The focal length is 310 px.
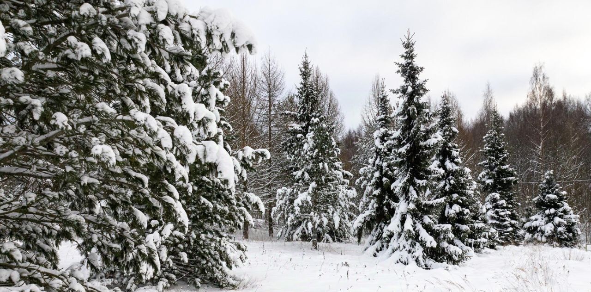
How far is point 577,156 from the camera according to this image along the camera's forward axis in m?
28.5

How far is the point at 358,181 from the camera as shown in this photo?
57.7 ft

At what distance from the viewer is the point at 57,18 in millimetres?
2848

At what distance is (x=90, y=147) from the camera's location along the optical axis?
9.16 feet

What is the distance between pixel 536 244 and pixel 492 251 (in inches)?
254

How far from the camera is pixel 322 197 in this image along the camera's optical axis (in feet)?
52.1

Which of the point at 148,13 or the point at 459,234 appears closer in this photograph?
the point at 148,13

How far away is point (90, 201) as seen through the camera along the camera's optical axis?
3.23 metres

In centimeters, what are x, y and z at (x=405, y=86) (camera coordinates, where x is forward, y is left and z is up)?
(1217, -437, 237)

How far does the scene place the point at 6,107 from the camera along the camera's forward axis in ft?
8.79

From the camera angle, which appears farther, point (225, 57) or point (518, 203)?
point (518, 203)

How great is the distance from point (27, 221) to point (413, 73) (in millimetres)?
12079

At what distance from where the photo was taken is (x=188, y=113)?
3.16 meters

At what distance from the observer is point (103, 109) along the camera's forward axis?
283 centimetres

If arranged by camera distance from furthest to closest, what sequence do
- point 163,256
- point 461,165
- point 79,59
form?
point 461,165
point 163,256
point 79,59

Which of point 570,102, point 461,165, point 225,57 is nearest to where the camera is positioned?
point 225,57

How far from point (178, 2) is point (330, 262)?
10715 mm

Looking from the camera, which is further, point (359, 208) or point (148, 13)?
point (359, 208)

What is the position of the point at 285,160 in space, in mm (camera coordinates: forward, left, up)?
(20172, 686, -946)

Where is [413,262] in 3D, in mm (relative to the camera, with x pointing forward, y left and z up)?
(10758, -4173, -4100)

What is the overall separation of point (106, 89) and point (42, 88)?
20.5 inches

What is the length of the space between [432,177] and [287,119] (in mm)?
11830

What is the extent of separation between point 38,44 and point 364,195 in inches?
589
